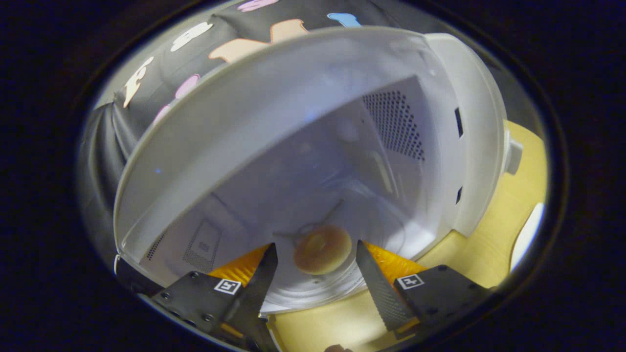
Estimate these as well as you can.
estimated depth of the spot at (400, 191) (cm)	16.2
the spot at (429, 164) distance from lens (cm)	9.3
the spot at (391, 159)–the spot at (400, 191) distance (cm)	4.9
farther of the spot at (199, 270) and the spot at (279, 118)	spot at (199, 270)
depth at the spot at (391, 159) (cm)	14.4
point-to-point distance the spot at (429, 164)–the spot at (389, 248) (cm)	11.5
